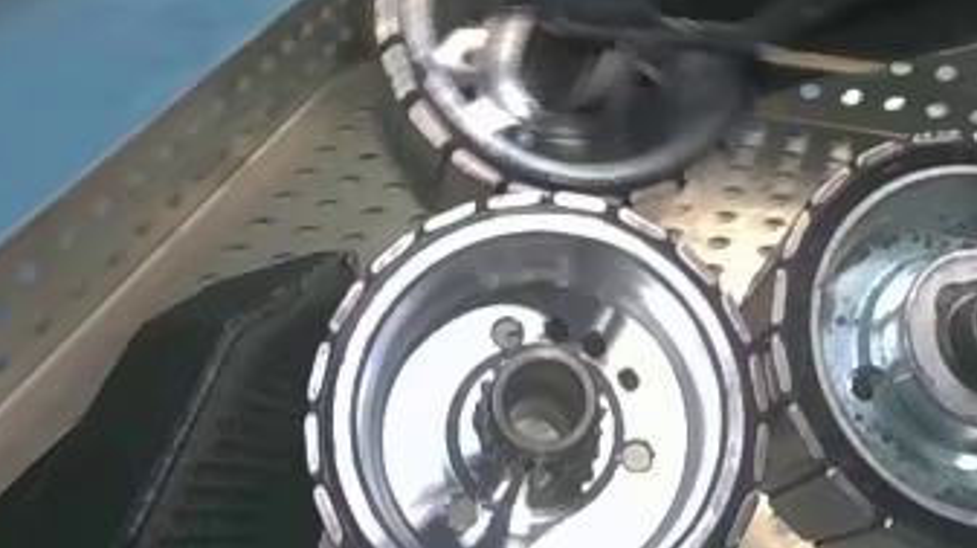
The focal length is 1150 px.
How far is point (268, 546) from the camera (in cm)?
8.1
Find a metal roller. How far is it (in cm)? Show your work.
Pixel: (534, 427)
Opposite edges: (312, 472), (750, 384)
Apparent span = sqrt((750 - 312)**2 + (472 - 384)**2) = 447 px
Real span ~ 3.4 cm
Distance from the camera = focal length * real span / apparent span = 1150 * 3.4 / 447 = 8.7 cm
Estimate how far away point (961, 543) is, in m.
0.085
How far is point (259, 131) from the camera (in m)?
0.353
